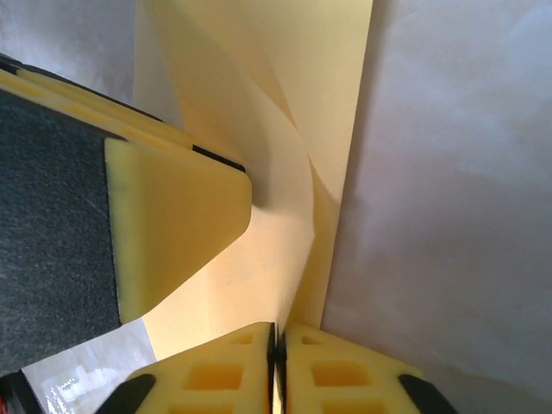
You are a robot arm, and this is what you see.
Distance, the paper located at (285, 129) to the spot at pixel (223, 125)?
a) 2 cm b) 19 cm c) 9 cm d) 5 cm
a) 2 cm
The spot at pixel (472, 369) and the spot at pixel (402, 219): distance?
a) 3 cm b) 2 cm
a) 3 cm
The paper located at (285, 129) and the spot at pixel (124, 63): which is further from the camera?
a) the spot at pixel (124, 63) b) the paper located at (285, 129)
a) the spot at pixel (124, 63)
Tell me how far it is between the spot at pixel (338, 111) and the spot at pixel (374, 291).
a) 10 cm b) 6 cm c) 4 cm
c) 4 cm
For this image, determine the depth of the spot at pixel (472, 369).
a) 7 cm b) 4 cm
a) 7 cm
Is the spot at pixel (338, 111) nearer to the camera than the spot at pixel (223, 125), or the other way round?
a) the spot at pixel (223, 125) b) the spot at pixel (338, 111)
b) the spot at pixel (338, 111)
